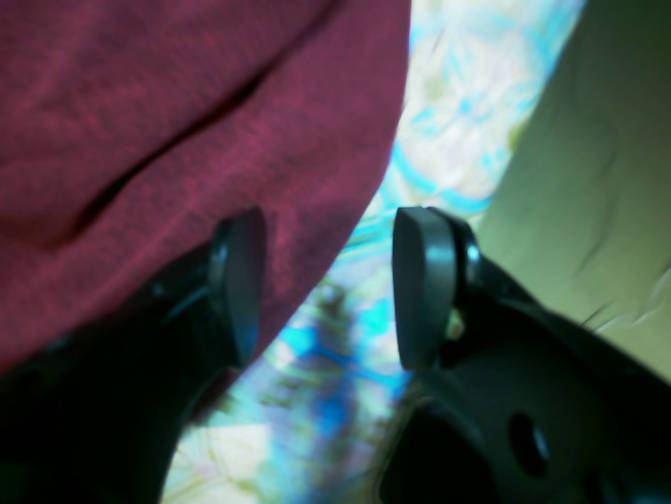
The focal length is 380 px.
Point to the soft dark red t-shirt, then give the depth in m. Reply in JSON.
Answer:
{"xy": [117, 160], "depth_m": 0.131}

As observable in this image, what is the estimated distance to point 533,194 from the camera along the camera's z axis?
16.6 centimetres

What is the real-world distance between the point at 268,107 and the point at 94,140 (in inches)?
2.30

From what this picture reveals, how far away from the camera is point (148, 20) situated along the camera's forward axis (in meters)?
0.128

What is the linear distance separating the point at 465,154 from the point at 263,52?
87mm

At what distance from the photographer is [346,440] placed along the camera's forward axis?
0.154 m

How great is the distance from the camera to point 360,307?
0.150 metres

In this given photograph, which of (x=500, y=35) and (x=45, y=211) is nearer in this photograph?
(x=45, y=211)

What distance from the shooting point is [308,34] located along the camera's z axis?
0.451ft

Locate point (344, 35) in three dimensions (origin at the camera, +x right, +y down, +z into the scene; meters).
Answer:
(0.003, -0.080, 0.140)

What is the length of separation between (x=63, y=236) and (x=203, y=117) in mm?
63

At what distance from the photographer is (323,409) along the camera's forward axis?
151 mm

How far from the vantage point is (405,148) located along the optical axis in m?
0.151

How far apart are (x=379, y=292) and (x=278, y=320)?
41 millimetres

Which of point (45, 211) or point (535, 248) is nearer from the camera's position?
point (45, 211)

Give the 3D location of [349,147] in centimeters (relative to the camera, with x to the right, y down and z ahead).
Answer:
(0.5, -3.9, 14.3)

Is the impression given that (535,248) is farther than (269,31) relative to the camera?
Yes

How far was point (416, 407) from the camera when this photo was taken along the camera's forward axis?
15.7 cm
